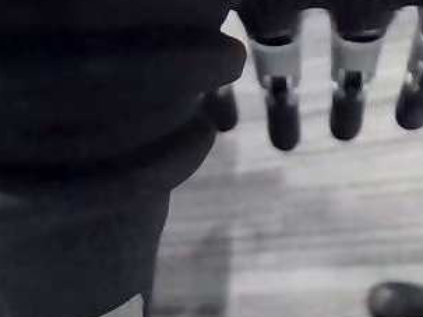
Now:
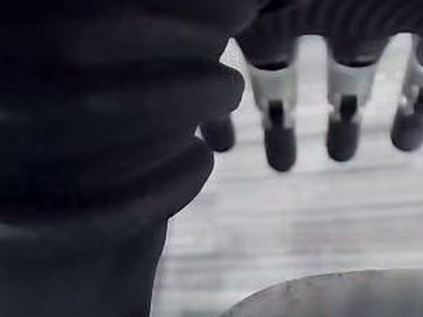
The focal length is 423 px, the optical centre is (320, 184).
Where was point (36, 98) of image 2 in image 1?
on the gripper
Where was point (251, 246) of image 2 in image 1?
[321, 222]
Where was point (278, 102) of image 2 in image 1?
moved
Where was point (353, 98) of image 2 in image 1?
moved
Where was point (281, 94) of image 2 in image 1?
moved
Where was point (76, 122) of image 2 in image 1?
on the gripper
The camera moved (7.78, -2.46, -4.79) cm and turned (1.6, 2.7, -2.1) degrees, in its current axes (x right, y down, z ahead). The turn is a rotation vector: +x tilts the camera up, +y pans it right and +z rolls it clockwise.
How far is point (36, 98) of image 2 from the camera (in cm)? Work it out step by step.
Same point in image 1: it moves with the camera, so can't triangulate
Depth by eye ~ 4.3 cm
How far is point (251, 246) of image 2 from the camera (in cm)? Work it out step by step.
Same point in image 1: (321, 222)
Lens distortion: small
With the camera's turn undone = (321, 222) rotated by (-1.6, -2.7, 2.1) degrees = (299, 234)
Parallax in x = 299 - 251 = 48 px
Pixels from centre = 299 - 320 = -21 px
Depth = (focal length * move right - pixels from centre * move ahead) / parallax = (423 * 7.78 - (-21) * (-4.79)) / 48 = (3290.94 - 100.59) / 48 = 3190.35 / 48 = 66.5 cm
